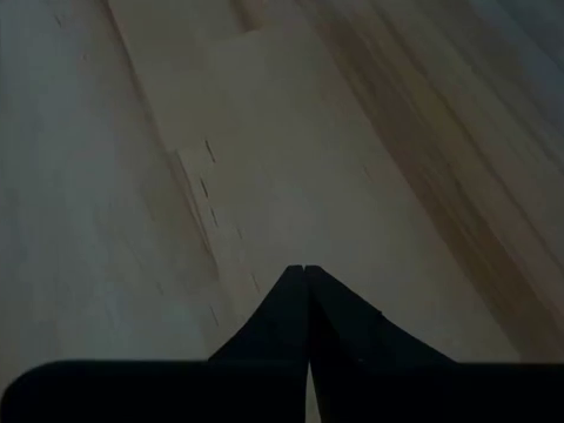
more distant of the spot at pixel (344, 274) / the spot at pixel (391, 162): the spot at pixel (391, 162)
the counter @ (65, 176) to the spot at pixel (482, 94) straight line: 0.243 m
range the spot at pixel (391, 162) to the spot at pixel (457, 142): 0.044 m
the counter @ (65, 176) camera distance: 0.184 m
